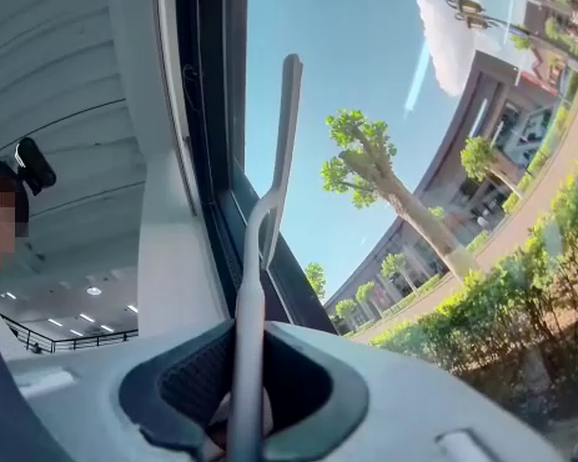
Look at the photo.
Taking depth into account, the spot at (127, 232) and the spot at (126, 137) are 97.0 centimetres apart.
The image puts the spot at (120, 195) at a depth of 117.3 centimetres.
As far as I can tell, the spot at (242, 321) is 9.4 centimetres from the camera.
